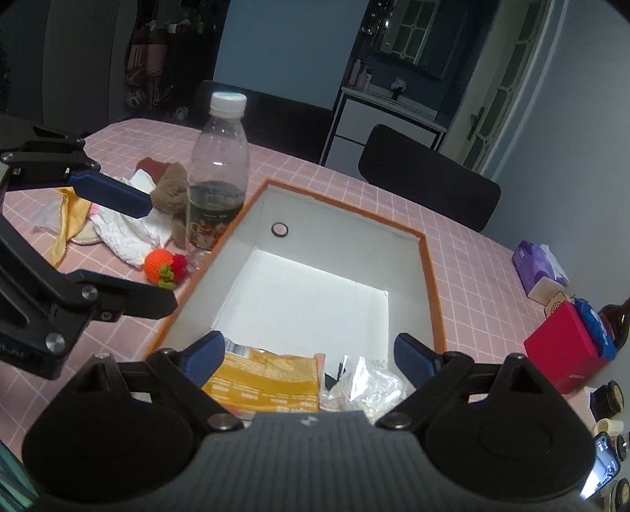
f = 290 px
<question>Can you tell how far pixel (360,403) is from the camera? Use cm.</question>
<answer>Approximately 23.4 cm</answer>
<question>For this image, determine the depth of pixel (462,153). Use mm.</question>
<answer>Approximately 1615 mm</answer>
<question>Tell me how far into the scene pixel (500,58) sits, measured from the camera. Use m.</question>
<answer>Approximately 1.179 m</answer>
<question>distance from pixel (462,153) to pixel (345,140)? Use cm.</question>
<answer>Approximately 79.6 cm</answer>
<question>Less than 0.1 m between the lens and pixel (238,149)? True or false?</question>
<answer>False</answer>
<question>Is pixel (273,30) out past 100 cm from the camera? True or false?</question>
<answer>True</answer>
